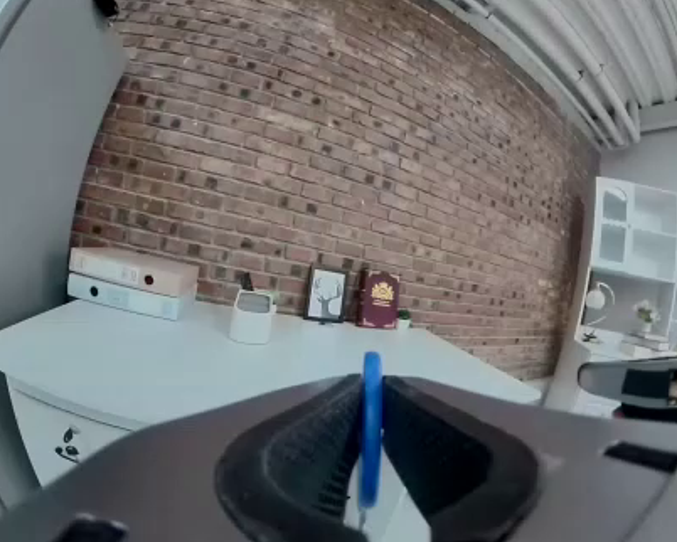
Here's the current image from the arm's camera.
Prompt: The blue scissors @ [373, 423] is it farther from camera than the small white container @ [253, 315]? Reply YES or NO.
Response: NO.

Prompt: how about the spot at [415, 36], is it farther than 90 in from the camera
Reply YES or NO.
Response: NO.

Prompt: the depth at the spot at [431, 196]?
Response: 1.088 m.

